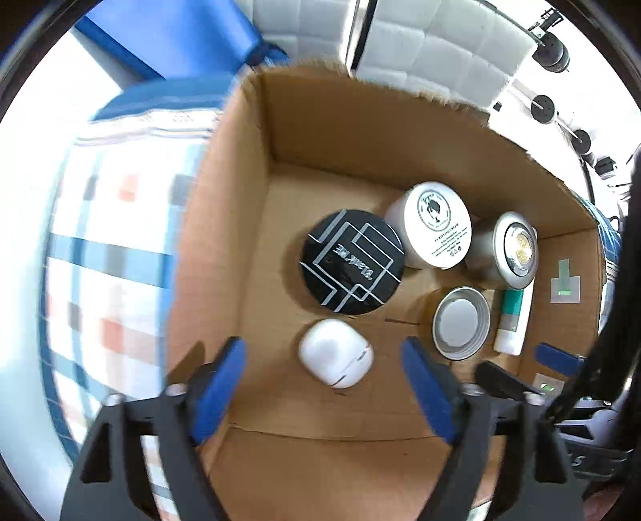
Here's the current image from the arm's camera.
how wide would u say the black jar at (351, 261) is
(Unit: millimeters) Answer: Just about 70 mm.
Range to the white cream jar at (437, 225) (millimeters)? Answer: The depth is 160 mm.
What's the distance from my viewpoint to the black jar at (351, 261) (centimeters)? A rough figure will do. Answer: It's roughly 16 cm from the lens.
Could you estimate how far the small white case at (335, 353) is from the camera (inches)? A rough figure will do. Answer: Estimated at 6 in.
